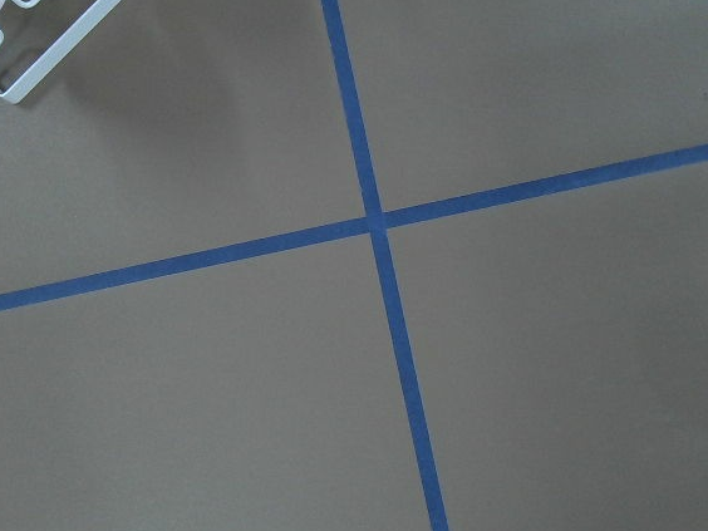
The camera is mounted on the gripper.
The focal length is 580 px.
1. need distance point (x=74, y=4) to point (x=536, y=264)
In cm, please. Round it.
32 cm.
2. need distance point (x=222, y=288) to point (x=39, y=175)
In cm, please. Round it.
14 cm.
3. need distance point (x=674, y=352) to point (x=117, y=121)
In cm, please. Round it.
36 cm.
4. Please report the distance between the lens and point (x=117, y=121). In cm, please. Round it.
36 cm.
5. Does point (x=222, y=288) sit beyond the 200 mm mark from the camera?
Yes.
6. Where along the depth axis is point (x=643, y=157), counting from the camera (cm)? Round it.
35 cm.
